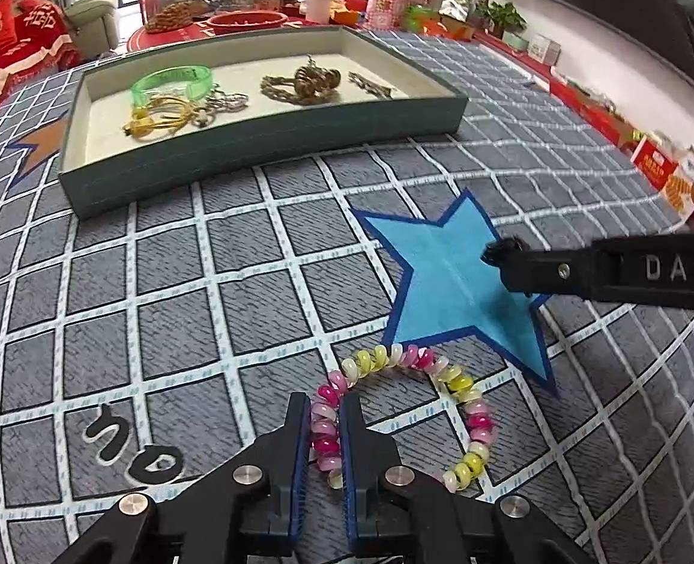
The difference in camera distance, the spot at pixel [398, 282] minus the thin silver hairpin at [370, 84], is -128 mm.
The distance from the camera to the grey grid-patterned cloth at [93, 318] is 139 mm.
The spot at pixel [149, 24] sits 815 mm from the camera.
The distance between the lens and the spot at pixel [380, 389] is 140 mm.
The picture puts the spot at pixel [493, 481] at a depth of 120 mm.
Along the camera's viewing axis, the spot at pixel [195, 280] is 159 mm out.
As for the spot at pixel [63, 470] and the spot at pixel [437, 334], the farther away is the spot at pixel [437, 334].
